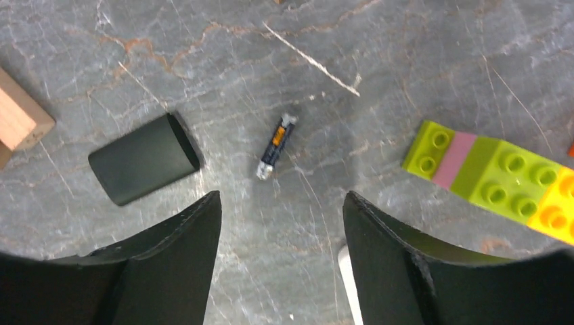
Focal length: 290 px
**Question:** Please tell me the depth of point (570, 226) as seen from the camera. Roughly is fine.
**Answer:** Somewhere near 14 centimeters.

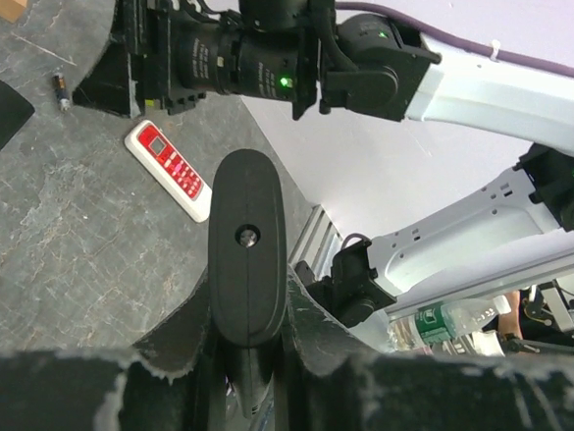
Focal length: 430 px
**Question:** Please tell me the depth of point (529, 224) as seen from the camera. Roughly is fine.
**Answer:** Somewhere near 44 centimeters.

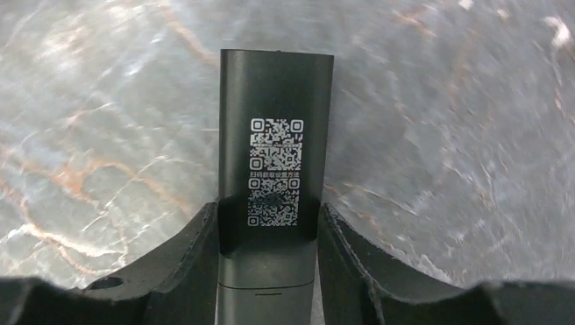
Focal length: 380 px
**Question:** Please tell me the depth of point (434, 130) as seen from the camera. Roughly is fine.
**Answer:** Somewhere near 15 centimeters.

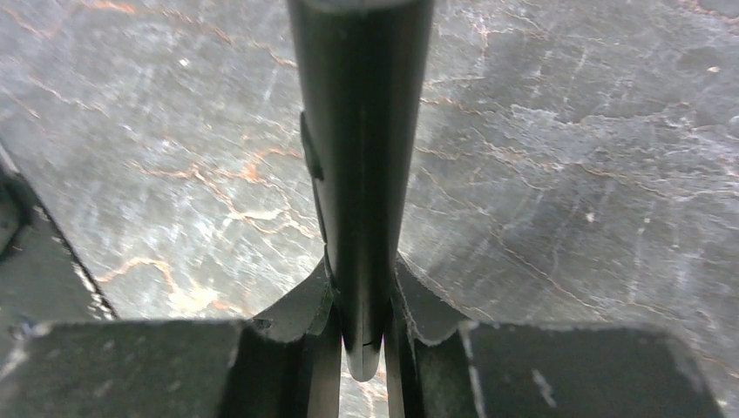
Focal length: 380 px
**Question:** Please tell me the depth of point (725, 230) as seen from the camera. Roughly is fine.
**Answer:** Somewhere near 14 centimeters.

